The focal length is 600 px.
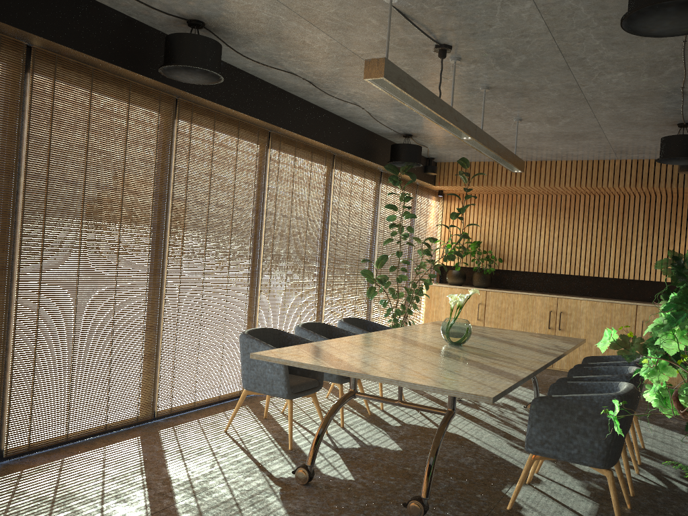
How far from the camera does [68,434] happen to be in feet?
15.8

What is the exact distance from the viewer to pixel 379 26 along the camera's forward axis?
4.63 m

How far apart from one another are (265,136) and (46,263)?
3.00 metres

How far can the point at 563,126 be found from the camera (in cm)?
742

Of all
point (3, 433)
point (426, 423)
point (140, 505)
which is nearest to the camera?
point (140, 505)

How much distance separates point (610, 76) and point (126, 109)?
4309 mm

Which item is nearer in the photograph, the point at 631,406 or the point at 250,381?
the point at 631,406

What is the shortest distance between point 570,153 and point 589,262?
239cm

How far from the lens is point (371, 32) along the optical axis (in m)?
4.77

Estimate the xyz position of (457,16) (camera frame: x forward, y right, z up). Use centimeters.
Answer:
(433, 83, 176)

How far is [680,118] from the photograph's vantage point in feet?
21.8

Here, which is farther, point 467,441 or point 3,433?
point 467,441

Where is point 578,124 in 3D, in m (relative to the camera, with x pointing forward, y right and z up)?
(7.27, 2.86, 1.63)

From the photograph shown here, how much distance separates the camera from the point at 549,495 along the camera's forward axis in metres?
4.51

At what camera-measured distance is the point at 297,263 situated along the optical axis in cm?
754

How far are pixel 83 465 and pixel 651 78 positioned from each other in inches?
227

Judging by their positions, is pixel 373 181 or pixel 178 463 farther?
pixel 373 181

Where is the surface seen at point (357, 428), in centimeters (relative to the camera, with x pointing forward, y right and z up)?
(588, 14, -169)

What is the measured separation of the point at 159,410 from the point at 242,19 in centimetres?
361

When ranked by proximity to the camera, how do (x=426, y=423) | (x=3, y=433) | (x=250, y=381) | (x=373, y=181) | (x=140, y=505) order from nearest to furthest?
(x=140, y=505) → (x=3, y=433) → (x=250, y=381) → (x=426, y=423) → (x=373, y=181)

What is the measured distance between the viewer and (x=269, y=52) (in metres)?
5.42

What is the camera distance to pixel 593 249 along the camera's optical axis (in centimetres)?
1048

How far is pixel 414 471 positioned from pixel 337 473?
0.65 metres
